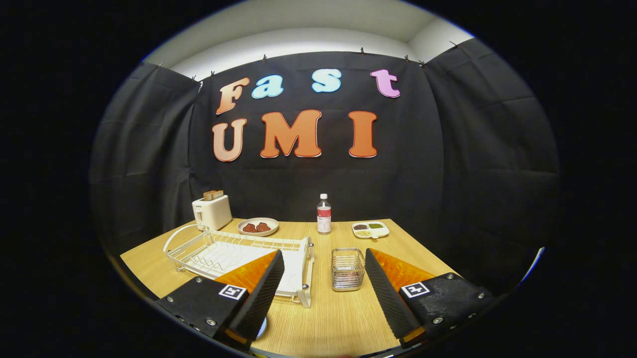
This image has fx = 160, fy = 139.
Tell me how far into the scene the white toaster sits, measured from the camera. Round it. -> 63 centimetres
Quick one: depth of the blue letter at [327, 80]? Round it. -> 79 centimetres
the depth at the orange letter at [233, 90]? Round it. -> 85 centimetres
